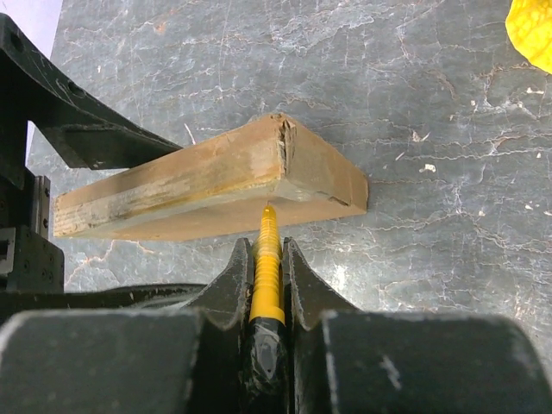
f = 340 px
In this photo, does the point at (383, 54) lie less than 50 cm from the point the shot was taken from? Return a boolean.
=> True
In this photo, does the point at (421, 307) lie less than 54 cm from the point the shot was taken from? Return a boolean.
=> True
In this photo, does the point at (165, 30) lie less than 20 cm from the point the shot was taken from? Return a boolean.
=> False
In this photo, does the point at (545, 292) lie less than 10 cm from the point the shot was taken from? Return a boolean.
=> False
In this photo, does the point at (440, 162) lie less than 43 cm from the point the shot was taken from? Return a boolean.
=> True
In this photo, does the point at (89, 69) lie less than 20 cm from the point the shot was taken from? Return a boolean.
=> False
